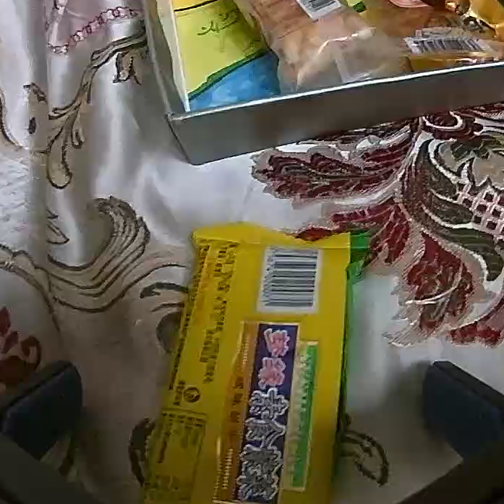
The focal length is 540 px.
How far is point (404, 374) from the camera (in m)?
0.152
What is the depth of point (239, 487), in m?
0.129
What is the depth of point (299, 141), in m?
0.203
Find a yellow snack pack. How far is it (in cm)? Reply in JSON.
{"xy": [246, 429], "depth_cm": 13.8}
